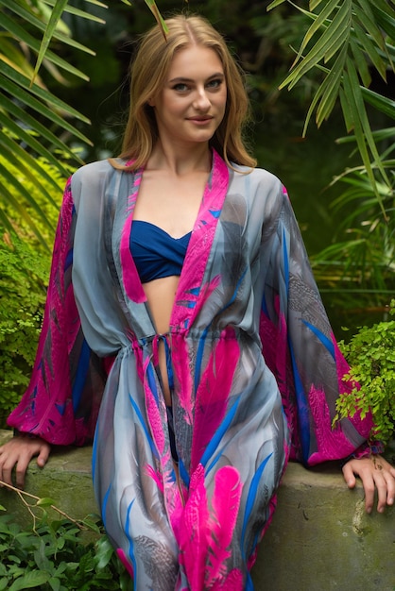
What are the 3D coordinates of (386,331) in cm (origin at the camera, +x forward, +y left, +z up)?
(247, -44, -9)

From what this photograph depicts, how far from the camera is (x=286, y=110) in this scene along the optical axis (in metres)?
11.2

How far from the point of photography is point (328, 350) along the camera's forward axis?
2561 millimetres

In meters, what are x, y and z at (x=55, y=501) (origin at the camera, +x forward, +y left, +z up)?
(2.59, 0.35, -0.51)

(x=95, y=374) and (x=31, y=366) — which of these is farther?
(x=31, y=366)

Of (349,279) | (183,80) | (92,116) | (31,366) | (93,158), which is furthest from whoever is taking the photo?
(92,116)

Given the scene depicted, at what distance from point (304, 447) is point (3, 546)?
754mm

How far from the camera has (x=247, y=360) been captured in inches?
96.8

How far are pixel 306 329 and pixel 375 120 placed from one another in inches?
300

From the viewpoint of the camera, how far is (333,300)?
4562 mm

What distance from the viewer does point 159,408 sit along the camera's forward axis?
2.38 metres

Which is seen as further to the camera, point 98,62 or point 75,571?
point 98,62

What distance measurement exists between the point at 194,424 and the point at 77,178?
657 mm

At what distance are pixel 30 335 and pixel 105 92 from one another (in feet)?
29.2

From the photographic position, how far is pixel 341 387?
2.55 metres

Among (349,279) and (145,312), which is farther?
(349,279)

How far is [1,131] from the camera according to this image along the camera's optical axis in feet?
9.96

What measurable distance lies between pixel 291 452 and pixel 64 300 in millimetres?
675

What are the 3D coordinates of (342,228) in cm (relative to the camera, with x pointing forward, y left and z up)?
(588, -81, 37)

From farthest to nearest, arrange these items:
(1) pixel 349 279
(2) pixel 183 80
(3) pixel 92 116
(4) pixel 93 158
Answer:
(3) pixel 92 116, (4) pixel 93 158, (1) pixel 349 279, (2) pixel 183 80

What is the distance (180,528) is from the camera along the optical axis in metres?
2.20

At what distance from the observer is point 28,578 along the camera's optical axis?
2.32m
